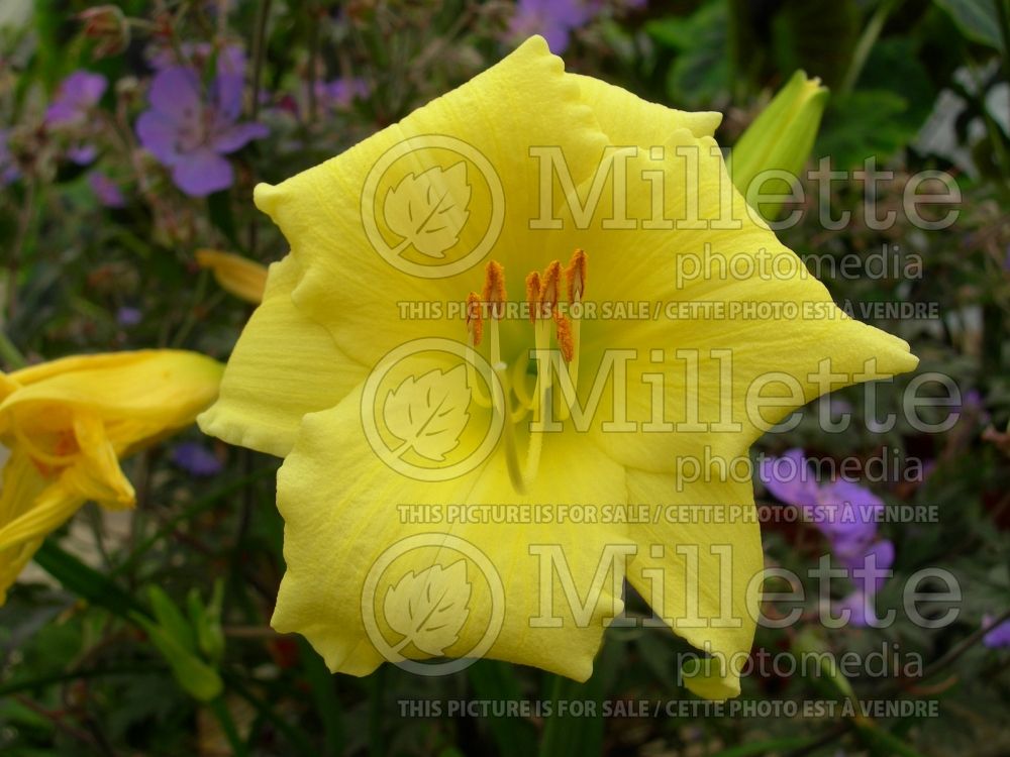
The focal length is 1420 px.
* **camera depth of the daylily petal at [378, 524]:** 9 in
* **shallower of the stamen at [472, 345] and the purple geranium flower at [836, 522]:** the stamen
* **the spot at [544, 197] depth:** 10 in
